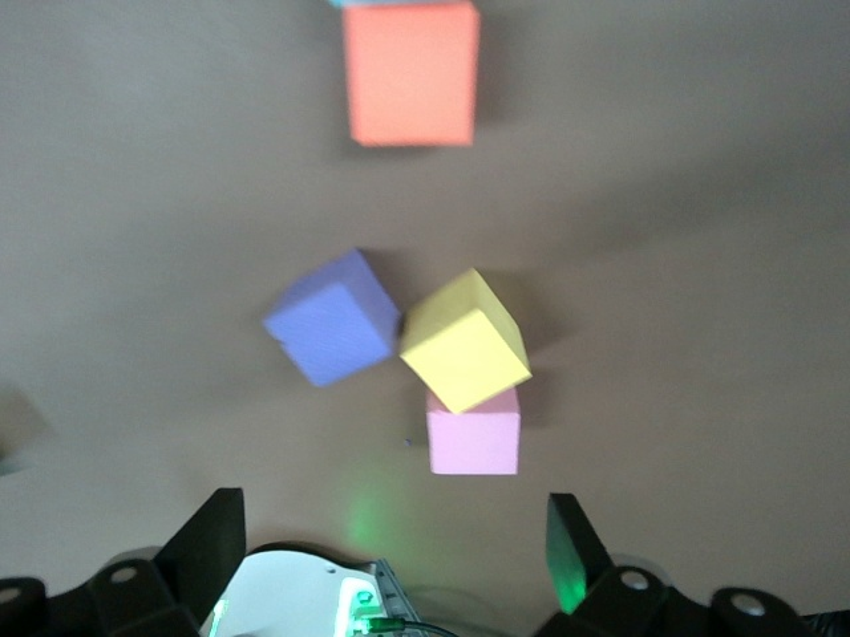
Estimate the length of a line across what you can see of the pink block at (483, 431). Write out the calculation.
Real span ~ 6.4 cm
Edge pixels: (428, 431), (519, 431)
Apparent span = 519 - 428 = 91 px
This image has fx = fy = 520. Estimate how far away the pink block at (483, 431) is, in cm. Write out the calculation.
Depth = focal length * real span / apparent span = 520 * 6.4 / 91 = 36.6 cm
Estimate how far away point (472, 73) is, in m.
0.25
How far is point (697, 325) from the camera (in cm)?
38.3
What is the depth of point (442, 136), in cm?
26.7
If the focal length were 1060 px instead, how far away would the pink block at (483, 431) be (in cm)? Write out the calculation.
Depth = focal length * real span / apparent span = 1060 * 6.4 / 91 = 74.5 cm
